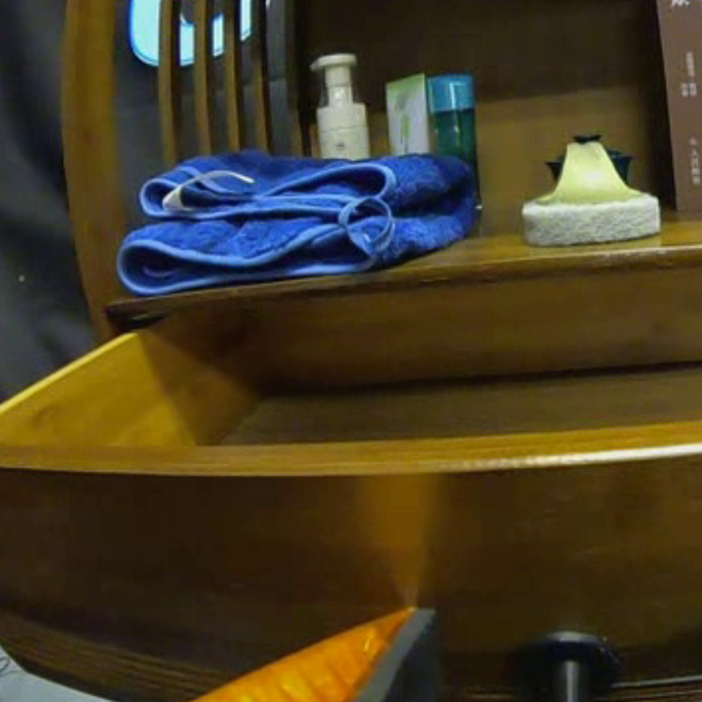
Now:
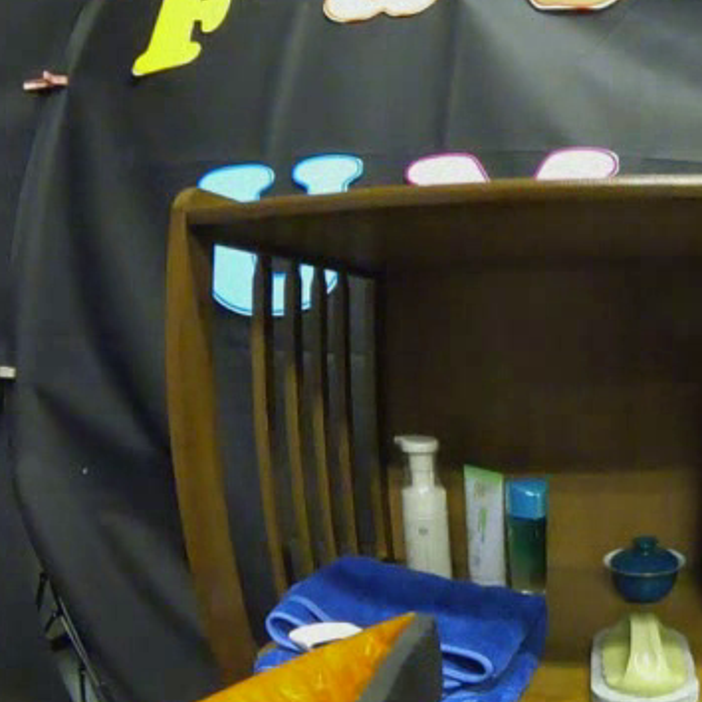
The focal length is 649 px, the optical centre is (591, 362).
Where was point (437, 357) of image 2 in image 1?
[359, 16]
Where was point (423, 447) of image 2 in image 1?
[339, 60]
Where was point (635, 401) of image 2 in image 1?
[566, 28]
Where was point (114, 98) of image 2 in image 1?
out of view
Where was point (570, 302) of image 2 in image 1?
out of view
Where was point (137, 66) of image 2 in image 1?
out of view
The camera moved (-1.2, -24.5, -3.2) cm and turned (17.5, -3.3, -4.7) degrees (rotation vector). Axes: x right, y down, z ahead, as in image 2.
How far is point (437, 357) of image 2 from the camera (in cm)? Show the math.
Same point in image 1: (359, 16)
Lens distortion: too large to triangulate
Depth ≈ 71.1 cm
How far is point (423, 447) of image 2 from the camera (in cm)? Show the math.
Same point in image 1: (339, 60)
Lens distortion: too large to triangulate
Depth ≈ 58.8 cm
